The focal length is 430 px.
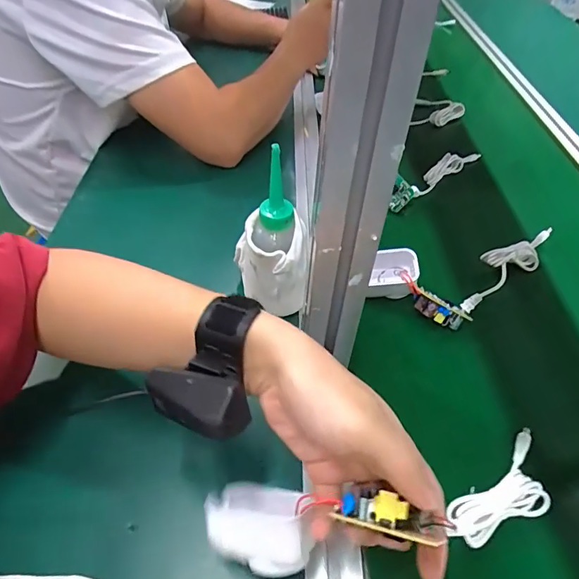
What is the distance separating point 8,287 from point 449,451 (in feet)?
1.345

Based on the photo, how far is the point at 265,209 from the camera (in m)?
0.379

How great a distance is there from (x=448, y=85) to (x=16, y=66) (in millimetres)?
762

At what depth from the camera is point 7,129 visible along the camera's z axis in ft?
2.146

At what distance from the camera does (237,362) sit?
0.270 metres

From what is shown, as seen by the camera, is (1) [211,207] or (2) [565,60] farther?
(2) [565,60]

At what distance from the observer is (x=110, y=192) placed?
0.648 metres

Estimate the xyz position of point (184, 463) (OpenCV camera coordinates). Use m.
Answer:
(-0.081, 0.134, 0.333)

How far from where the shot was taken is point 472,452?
1.409 ft

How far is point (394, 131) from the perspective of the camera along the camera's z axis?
0.713ft

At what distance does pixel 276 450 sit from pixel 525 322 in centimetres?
28.8

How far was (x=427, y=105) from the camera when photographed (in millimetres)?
798

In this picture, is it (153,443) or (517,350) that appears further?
(517,350)

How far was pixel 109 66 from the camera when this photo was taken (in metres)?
0.548

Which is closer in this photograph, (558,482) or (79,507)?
(79,507)

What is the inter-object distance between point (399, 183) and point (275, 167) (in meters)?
0.271

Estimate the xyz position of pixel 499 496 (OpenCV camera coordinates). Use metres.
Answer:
(0.152, 0.150, 0.314)

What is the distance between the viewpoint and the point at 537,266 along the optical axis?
519 millimetres

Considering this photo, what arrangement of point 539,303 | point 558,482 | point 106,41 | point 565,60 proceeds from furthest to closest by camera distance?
point 565,60, point 106,41, point 539,303, point 558,482

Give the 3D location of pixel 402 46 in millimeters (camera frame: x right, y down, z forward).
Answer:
(49, -106, 189)

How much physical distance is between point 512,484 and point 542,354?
0.483 feet

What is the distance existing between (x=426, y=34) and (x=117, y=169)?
0.565 meters

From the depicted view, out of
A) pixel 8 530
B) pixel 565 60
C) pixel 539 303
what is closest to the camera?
pixel 8 530
